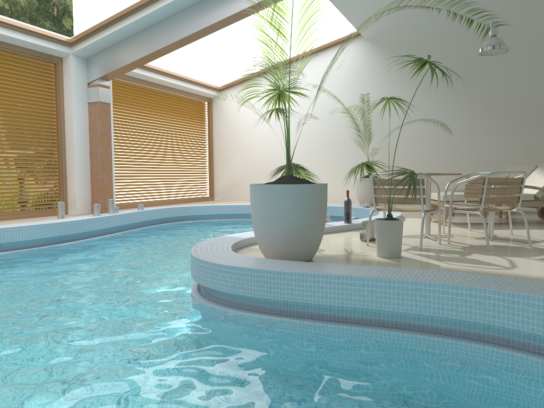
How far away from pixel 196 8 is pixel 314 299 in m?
6.62

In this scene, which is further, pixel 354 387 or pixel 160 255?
pixel 160 255

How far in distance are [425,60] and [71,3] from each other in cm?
2014

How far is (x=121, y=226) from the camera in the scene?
8.50 metres

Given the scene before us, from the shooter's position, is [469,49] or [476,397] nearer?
[476,397]

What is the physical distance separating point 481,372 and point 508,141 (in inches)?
380

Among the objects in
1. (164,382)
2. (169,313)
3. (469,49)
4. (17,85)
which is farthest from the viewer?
(469,49)

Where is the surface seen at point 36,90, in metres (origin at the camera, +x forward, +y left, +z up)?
(8.76, 4.38, 2.12)

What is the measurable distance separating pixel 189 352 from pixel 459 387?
4.54 feet

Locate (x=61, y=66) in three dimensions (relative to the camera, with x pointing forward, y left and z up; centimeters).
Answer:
(897, 401, 261)

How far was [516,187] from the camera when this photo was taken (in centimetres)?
458

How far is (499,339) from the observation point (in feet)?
8.80

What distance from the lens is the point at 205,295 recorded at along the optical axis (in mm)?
3868

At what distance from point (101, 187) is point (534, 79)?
9.50m

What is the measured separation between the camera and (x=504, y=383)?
7.13ft

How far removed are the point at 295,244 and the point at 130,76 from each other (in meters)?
8.37

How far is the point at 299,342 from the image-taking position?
2.74m

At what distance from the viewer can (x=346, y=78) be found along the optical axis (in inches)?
477

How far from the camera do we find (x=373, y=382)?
2200 millimetres

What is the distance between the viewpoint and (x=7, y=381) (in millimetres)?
2253

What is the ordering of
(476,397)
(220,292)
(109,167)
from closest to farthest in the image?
(476,397) < (220,292) < (109,167)

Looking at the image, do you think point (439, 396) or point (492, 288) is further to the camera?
point (492, 288)

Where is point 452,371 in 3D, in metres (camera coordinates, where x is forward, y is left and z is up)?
(2.32, -0.89, -0.82)
